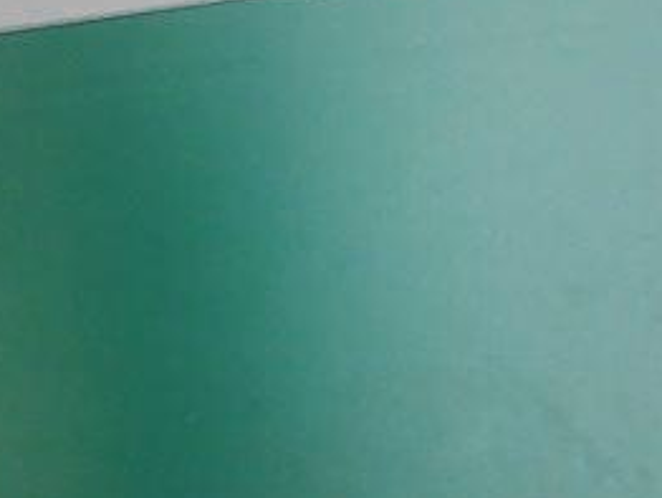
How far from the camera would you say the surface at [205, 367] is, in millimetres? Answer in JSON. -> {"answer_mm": 499}
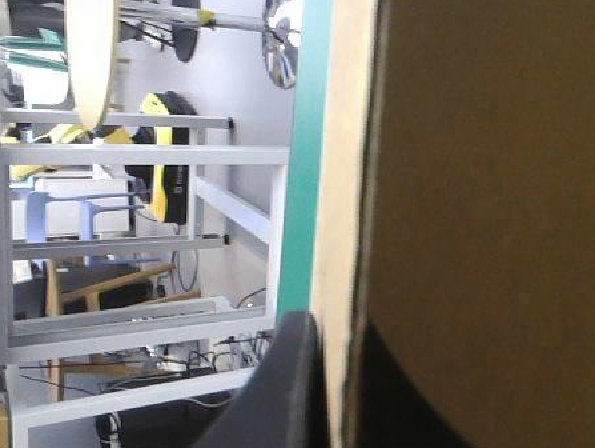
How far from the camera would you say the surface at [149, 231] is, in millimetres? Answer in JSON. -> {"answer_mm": 4163}
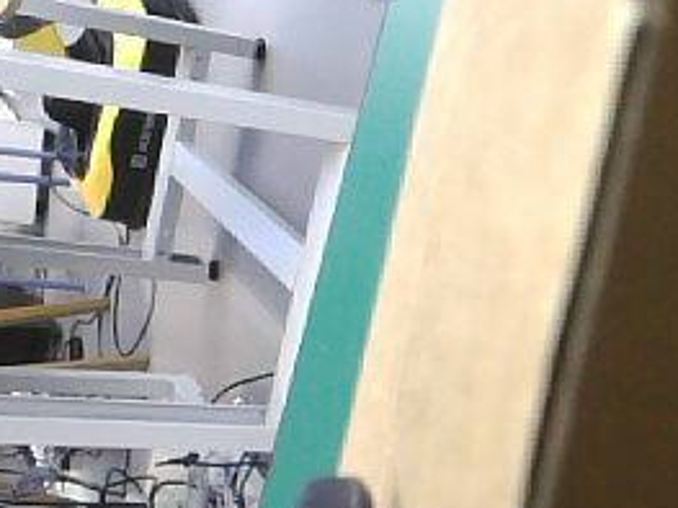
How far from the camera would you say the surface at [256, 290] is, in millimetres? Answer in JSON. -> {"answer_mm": 2951}
